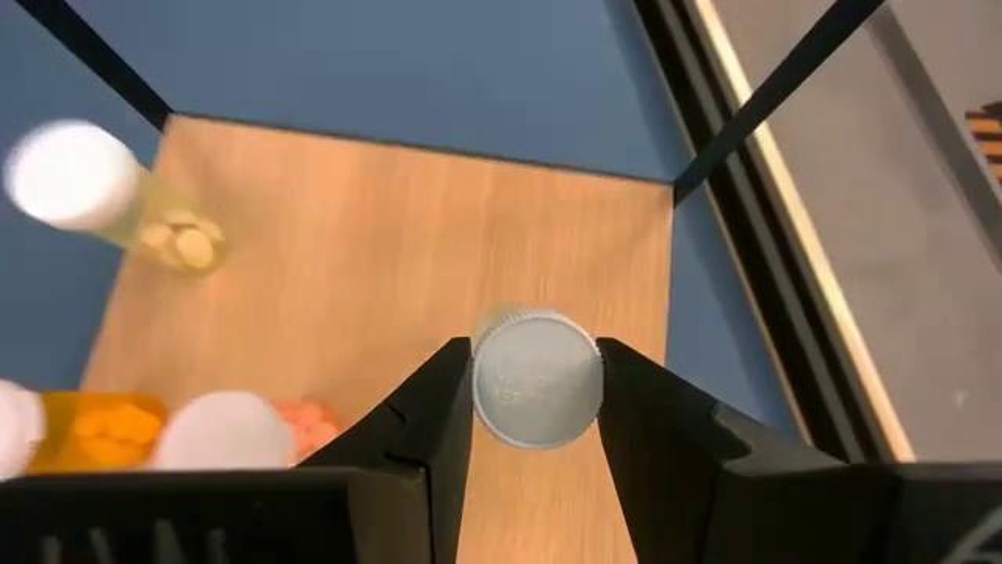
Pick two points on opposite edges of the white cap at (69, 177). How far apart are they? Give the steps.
Actual size ≈ 2.6 cm
Endpoints: (50, 223), (93, 125)
Size in pixels = √((93 - 50)² + (223 - 125)²) = 107 px
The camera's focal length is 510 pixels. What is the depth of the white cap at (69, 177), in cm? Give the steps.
Depth = focal length · actual size / size in pixels = 510 · 2.6 / 107 = 12.4 cm
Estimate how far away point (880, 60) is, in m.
1.060
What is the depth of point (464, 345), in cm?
10.1
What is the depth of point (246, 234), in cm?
17.9
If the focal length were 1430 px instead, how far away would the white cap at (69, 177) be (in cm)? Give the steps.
Depth = focal length · actual size / size in pixels = 1430 · 2.6 / 107 = 34.7 cm
